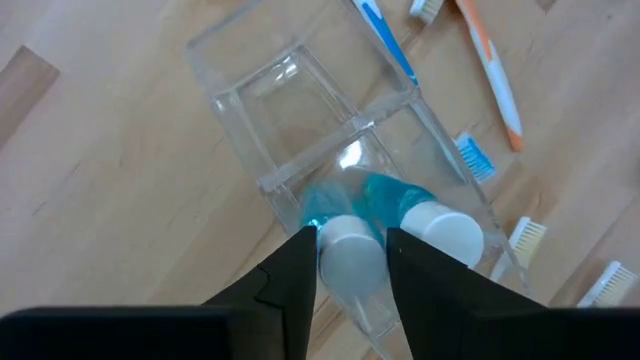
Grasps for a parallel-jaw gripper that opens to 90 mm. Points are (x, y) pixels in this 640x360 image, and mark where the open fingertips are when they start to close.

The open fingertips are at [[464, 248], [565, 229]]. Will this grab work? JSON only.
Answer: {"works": true}

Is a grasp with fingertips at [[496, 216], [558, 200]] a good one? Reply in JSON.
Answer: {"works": false, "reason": "slips"}

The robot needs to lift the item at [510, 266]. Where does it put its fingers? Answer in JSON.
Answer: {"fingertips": [[483, 237], [540, 254]]}

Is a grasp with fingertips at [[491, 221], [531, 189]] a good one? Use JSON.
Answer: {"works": false, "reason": "misses"}

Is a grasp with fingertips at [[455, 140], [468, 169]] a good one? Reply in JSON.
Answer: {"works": false, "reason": "too_narrow"}

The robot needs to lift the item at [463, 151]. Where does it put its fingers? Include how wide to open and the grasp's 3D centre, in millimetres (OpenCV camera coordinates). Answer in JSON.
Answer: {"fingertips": [[441, 170], [482, 136]], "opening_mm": 34, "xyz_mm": [86, -18, 198]}

